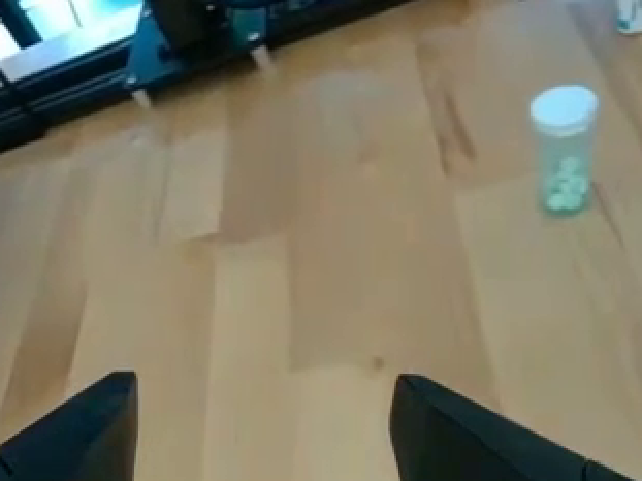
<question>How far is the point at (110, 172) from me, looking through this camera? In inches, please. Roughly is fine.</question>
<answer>Looks like 20 in.</answer>
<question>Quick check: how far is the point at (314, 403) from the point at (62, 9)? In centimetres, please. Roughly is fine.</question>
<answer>About 239 cm, straight-line.</answer>
